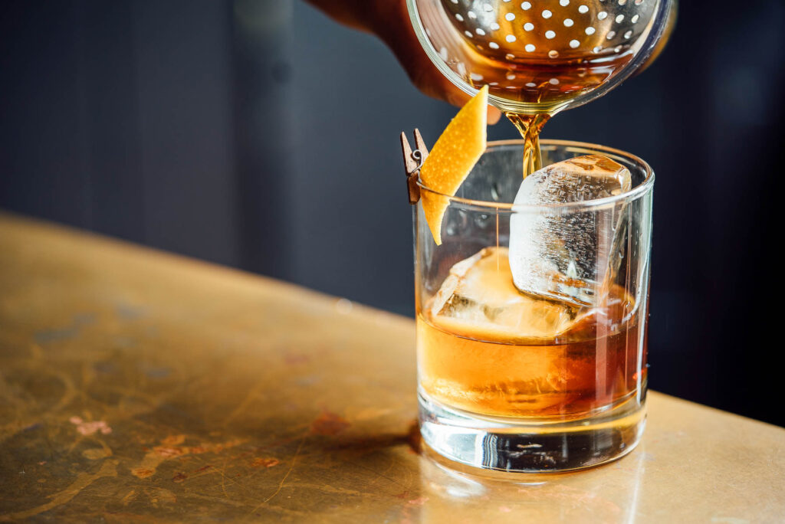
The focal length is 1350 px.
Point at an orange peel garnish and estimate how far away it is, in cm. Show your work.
Location: (453, 159)
Edges: (428, 225), (484, 86)
Span in the image = sqrt((484 - 428)**2 + (225 - 86)**2) = 150 px
Real span ~ 5.2 cm
Distance = focal length * real span / span in the image = 1350 * 5.2 / 150 = 46.8 cm
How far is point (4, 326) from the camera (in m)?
0.62
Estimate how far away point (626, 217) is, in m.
0.46
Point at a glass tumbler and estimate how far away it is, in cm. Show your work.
Location: (543, 333)
Edges: (522, 469), (548, 140)
Span in the image = sqrt((548 - 522)**2 + (469 - 140)**2) = 330 px
Real span ~ 11.5 cm
Distance = focal length * real span / span in the image = 1350 * 11.5 / 330 = 47.0 cm
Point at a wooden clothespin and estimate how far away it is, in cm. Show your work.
Location: (414, 163)
Edges: (413, 203), (415, 129)
Span in the image = sqrt((415 - 413)**2 + (203 - 129)**2) = 74 px
Real span ~ 2.7 cm
Distance = focal length * real span / span in the image = 1350 * 2.7 / 74 = 49.3 cm
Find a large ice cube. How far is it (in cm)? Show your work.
Location: (494, 302)
Edges: (439, 288), (571, 324)
Span in the image = sqrt((571 - 439)**2 + (324 - 288)**2) = 137 px
Real span ~ 4.7 cm
Distance = focal length * real span / span in the image = 1350 * 4.7 / 137 = 46.3 cm
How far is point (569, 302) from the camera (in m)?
0.46
